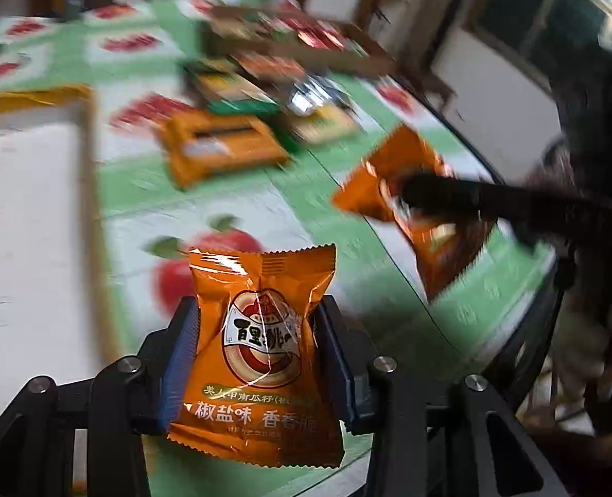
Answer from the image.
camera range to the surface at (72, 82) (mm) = 253
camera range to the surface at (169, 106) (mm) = 274
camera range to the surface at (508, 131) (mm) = 2167
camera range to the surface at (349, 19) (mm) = 2023
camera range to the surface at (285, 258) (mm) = 126
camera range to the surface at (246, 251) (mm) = 211
